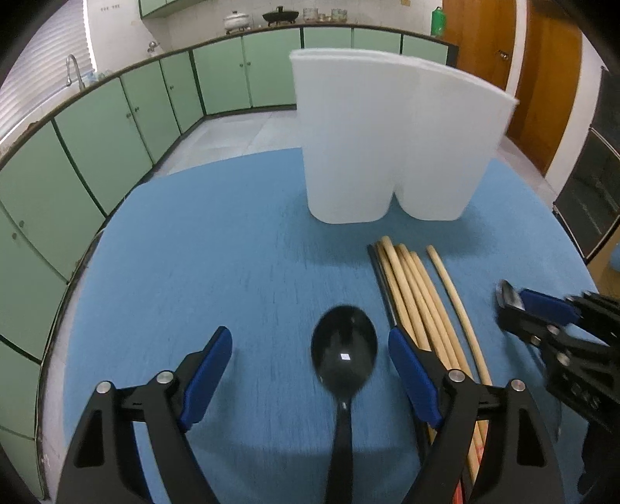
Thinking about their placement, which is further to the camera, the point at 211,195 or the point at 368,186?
the point at 211,195

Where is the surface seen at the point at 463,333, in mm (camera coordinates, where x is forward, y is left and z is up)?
(127, -100, -46)

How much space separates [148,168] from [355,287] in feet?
5.164

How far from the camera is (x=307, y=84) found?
9.4 cm

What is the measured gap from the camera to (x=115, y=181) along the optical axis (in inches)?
36.16

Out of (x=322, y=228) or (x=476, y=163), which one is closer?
(x=476, y=163)

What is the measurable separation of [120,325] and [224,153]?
139.4cm

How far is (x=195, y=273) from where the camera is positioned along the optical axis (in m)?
0.162

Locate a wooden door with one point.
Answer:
[543, 78]

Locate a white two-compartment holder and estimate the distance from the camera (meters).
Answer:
(388, 132), 0.108 meters

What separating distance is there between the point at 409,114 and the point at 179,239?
19.3cm

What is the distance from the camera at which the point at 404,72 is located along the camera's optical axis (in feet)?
0.247

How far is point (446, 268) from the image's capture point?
0.156 m

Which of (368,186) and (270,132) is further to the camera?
(270,132)

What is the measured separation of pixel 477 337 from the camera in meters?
0.124

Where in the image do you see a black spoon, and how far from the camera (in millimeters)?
(344, 351), 112 millimeters

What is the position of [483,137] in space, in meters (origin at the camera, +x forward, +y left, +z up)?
(0.103, -0.108, 0.078)

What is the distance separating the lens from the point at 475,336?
12.2 centimetres

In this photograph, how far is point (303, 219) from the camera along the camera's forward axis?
188mm

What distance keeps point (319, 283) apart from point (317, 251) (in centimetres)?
2.6
